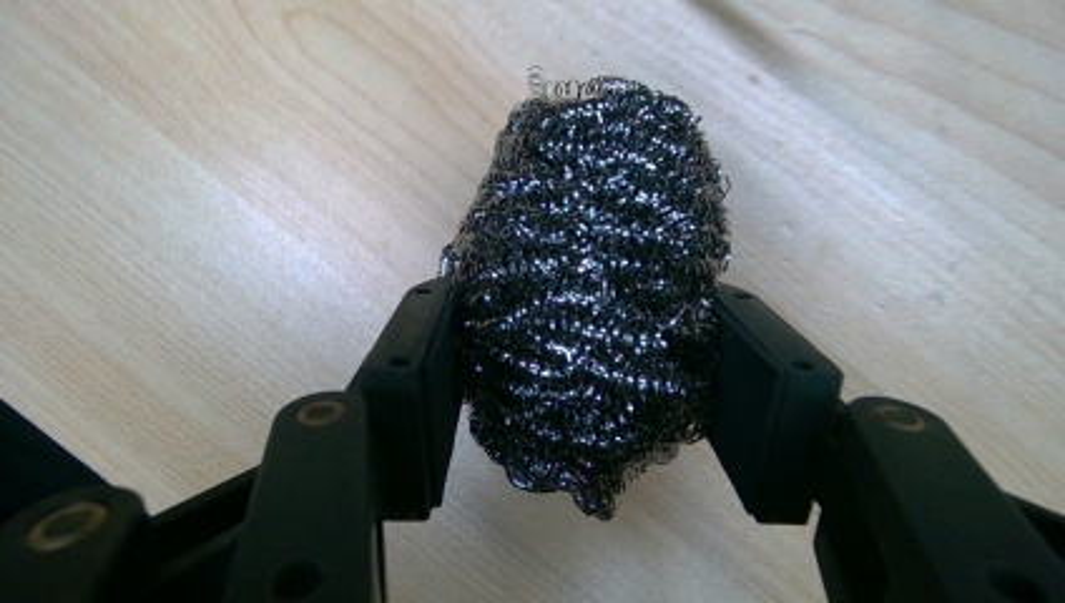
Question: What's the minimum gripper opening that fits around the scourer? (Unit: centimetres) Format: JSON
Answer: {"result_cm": 3.7}

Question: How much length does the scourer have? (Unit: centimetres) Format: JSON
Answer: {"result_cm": 5.9}

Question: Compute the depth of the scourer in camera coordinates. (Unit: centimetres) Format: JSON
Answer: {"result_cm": 7.2}

